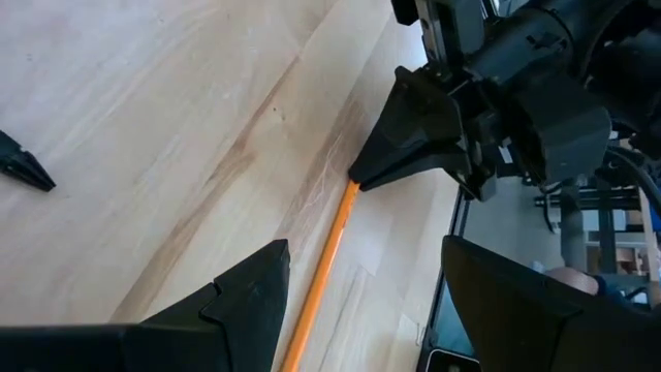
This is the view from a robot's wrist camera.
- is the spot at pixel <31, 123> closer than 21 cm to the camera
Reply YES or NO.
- YES
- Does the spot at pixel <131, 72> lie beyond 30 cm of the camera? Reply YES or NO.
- NO
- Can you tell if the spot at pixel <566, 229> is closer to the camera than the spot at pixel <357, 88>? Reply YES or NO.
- NO
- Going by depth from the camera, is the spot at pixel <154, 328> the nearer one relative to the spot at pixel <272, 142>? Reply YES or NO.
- YES
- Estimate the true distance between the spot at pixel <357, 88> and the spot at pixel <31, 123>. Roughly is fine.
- 19 cm
